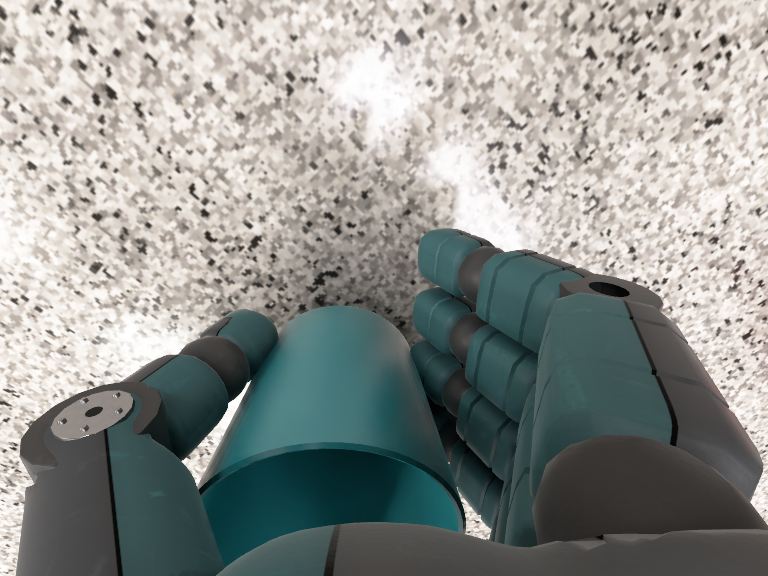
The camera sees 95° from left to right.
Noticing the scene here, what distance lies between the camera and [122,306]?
200 mm

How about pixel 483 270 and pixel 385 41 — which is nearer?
pixel 483 270

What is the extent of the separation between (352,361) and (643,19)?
0.648 feet

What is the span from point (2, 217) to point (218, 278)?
0.346 ft

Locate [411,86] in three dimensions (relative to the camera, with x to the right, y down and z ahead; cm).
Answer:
(1.3, -9.4, 16.3)

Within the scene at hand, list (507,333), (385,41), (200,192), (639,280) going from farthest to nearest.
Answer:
(639,280) > (200,192) > (385,41) > (507,333)

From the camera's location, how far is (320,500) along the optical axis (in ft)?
0.545

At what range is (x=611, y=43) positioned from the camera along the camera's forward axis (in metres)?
0.161

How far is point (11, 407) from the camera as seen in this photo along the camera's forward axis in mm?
224

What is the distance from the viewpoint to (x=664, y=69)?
0.547 feet

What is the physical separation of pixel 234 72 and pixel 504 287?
0.149 m

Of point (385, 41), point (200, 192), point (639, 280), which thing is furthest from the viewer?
point (639, 280)

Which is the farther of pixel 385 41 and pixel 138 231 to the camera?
pixel 138 231

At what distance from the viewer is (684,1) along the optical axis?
0.156 m

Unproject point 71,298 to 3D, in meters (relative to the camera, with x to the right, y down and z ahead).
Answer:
(-0.174, 0.006, 0.196)

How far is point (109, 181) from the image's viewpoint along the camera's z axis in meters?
0.173

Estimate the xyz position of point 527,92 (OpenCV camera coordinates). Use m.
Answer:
(0.068, -0.093, 0.167)

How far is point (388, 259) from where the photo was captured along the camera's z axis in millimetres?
198

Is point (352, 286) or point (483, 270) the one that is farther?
point (352, 286)

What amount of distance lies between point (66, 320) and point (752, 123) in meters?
0.384

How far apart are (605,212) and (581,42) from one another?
84 millimetres

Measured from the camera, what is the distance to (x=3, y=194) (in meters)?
0.172

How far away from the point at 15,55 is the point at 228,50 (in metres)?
0.089
